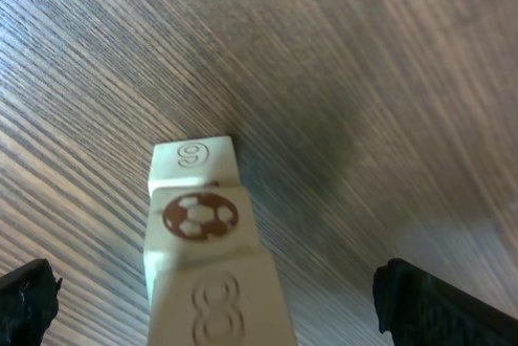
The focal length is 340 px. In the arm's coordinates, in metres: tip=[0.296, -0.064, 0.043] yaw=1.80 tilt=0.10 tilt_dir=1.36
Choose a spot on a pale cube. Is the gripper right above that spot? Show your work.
Pale cube: pixel (202, 225)
Where the gripper would land: (207, 173)
Gap right in the picture ≈ -0.004 m
Gap up in the picture ≈ 0.014 m (as if seen from straight overhead; perspective puts the point's pixel below the landing spot)
Picture right, in the arm's axes = (cos(yaw), sin(yaw)) = (cos(1.80), sin(1.80)) = (-0.227, 0.974)
Picture up, in the arm's axes = (-sin(yaw), cos(yaw)) = (-0.974, -0.227)
Move = gap right * picture right + gap up * picture up = -0.004 * (-0.227, 0.974) + 0.014 * (-0.974, -0.227) = (-0.013, -0.007) m
New position = tip + move = (0.296, -0.064) + (-0.013, -0.007) = (0.283, -0.071) m
Length of the move = sqrt((-0.013)^2 + (-0.007)^2) = 0.015 m
Lined up (within 0.02 m)? 0.015 < 0.02, so yes
